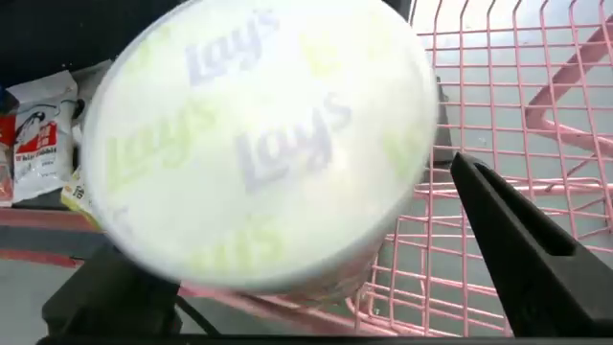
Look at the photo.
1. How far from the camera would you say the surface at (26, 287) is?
1082 millimetres.
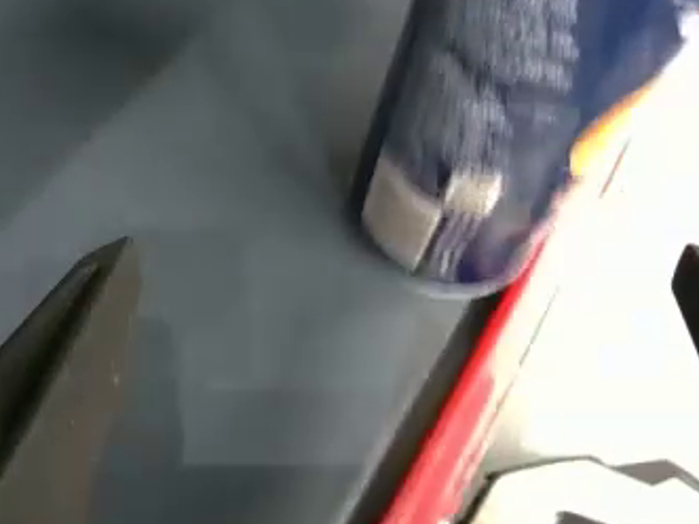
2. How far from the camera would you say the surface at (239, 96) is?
248 millimetres.
